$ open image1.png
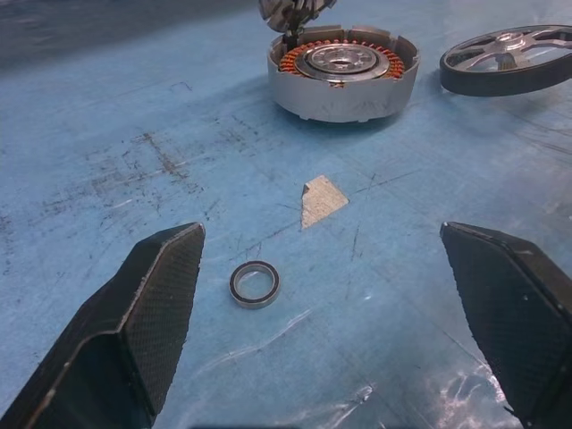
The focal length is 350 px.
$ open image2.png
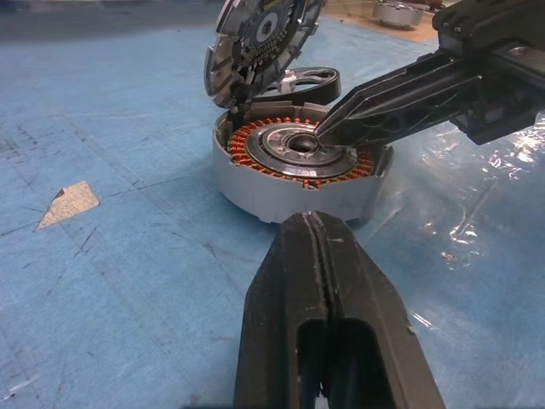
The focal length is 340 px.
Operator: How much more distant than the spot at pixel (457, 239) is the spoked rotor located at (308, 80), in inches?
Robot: Estimated 3.1 in.
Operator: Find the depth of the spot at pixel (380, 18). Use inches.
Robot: Depth: 25.0 in.
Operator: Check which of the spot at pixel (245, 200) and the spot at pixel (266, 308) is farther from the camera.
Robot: The spot at pixel (245, 200) is the farther one.
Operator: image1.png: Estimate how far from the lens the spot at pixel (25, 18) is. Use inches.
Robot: Depth: 15.5 in.
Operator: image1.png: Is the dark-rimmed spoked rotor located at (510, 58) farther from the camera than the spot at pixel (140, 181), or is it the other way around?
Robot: The farther one is the dark-rimmed spoked rotor located at (510, 58).
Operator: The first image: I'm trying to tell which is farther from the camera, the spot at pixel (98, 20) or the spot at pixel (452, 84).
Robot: It would be the spot at pixel (98, 20).
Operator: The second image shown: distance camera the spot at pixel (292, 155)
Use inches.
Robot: 6.7 in from the camera.
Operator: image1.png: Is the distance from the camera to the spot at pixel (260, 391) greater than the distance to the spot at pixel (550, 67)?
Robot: Nope.
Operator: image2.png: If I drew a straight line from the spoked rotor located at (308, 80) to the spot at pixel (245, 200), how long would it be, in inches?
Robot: Estimated: 5.5 in.
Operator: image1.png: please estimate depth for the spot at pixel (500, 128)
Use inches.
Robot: It's 8.4 in away.
